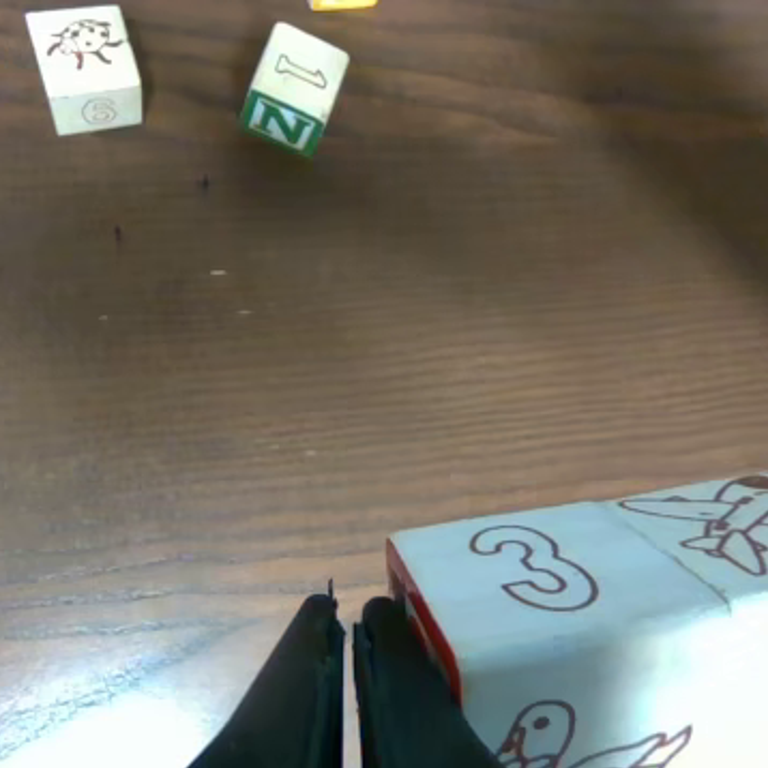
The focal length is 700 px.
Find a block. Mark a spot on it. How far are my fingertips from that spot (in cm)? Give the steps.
Where the fingertips would meet: pixel (347, 634), depth ≈ 9.5 cm
Block: pixel (82, 46), depth ≈ 22.7 cm
Ahead = object depth − fingertip depth = 22.7 − 9.5 = 13.2 cm
Right of the fingertips ≈ -8.8 cm
Down from the fingertips ≈ -14.6 cm
Total distance = √(ahead² + right² + down²) = √(13.2² + (-8.8)² + (-14.6)²) = 21.6 cm
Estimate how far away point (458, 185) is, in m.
0.297
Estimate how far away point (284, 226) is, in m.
0.272
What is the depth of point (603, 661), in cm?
7.6
